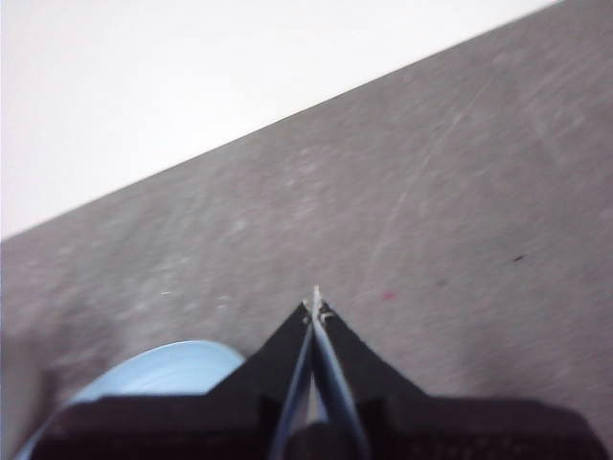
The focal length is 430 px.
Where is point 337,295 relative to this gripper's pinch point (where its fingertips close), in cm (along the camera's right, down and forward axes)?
(1.8, 2.6, 19.8)

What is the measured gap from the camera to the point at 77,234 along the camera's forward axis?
73.1 cm

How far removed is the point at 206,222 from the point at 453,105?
33.2 cm

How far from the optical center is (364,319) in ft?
0.984

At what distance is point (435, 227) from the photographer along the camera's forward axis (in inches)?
13.65

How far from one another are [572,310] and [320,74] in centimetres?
60.0

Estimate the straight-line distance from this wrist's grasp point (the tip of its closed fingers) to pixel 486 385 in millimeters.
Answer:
141

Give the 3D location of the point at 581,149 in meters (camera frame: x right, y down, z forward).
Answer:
(0.215, -0.064, 0.348)

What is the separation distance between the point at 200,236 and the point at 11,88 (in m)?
0.528

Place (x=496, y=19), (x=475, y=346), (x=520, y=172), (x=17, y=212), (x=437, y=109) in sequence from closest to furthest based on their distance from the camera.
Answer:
(x=475, y=346) < (x=520, y=172) < (x=437, y=109) < (x=496, y=19) < (x=17, y=212)

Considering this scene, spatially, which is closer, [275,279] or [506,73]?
[275,279]

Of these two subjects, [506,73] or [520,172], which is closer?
[520,172]

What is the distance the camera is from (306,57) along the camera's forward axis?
2.376 ft

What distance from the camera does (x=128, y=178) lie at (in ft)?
2.789

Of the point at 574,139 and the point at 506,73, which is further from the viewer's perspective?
the point at 506,73

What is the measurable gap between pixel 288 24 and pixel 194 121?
23.8cm

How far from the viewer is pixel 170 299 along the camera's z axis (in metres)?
0.429

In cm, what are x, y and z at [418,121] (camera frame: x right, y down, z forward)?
(12.5, -13.0, 52.3)

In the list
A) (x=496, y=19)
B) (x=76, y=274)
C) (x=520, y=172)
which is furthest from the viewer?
(x=496, y=19)

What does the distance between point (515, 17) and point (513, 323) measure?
0.619 m

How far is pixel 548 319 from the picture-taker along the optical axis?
242 millimetres

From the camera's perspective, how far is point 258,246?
44.1cm

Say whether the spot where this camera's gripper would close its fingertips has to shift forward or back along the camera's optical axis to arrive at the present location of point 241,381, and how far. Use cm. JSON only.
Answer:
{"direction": "back", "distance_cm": 5.2}

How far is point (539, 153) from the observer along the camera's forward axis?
366 mm

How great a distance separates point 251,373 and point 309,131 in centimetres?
60.2

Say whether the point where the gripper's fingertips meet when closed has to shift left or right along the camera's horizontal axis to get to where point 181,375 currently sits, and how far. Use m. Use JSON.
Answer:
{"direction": "left", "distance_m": 0.098}

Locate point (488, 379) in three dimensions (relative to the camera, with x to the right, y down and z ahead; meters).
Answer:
(0.092, 0.079, 0.229)
